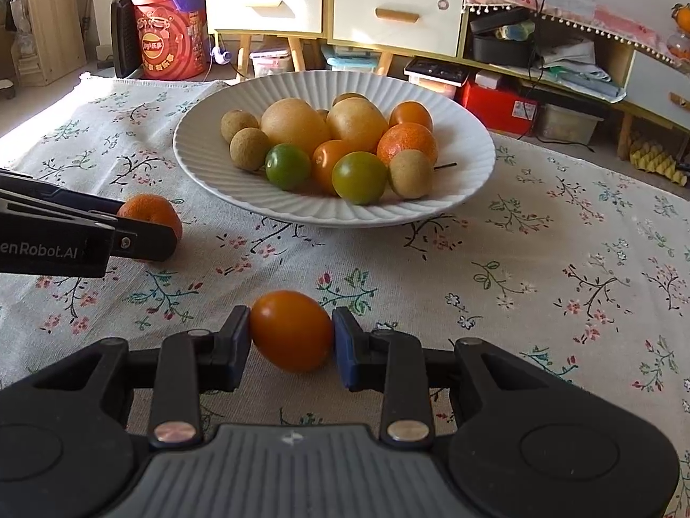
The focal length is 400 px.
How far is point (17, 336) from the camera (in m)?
0.160
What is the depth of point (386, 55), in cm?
104.3
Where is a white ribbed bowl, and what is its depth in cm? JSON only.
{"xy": [466, 145], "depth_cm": 23.9}
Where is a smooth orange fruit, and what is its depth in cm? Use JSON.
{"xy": [292, 332], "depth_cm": 12.8}
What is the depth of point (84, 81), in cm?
41.4
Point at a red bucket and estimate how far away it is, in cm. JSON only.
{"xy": [174, 39], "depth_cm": 123.1}
